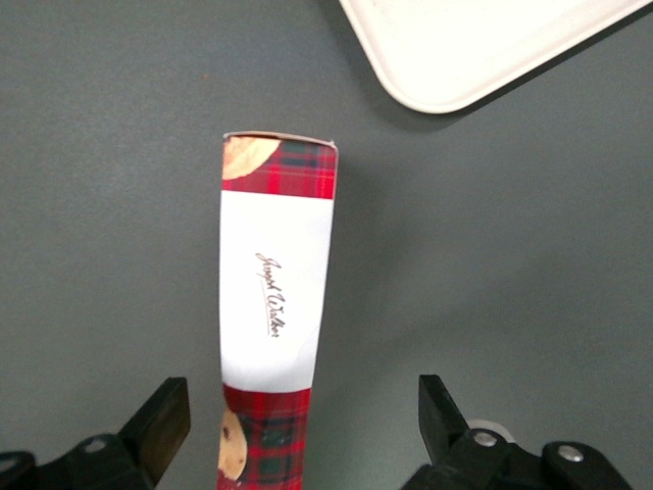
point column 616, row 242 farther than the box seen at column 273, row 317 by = 7.9 cm
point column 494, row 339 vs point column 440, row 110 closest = Point column 440, row 110
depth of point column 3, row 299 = 22.4 cm
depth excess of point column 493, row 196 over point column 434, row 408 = 9.6 cm
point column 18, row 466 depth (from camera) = 9.6 cm
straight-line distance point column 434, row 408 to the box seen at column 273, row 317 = 6.2 cm
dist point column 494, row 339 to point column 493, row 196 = 8.6 cm
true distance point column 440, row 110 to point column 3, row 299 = 26.3 cm
